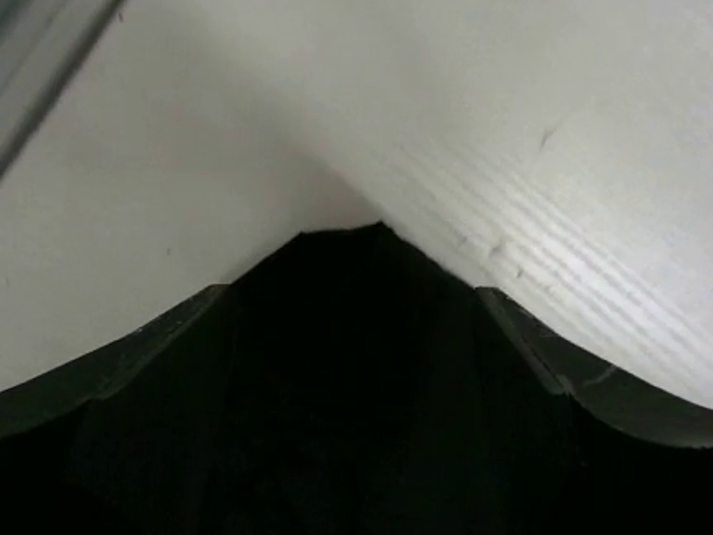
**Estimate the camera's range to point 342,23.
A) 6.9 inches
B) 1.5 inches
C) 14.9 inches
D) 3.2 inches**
A)

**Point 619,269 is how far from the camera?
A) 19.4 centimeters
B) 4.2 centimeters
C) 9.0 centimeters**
A)

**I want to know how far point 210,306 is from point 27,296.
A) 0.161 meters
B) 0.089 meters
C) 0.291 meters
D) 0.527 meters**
B)

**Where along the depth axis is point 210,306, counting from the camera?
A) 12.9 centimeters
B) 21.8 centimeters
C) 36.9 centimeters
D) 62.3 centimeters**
A)

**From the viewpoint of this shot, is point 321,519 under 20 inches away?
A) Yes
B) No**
A)

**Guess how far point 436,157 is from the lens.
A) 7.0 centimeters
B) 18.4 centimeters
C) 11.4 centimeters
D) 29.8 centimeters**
B)

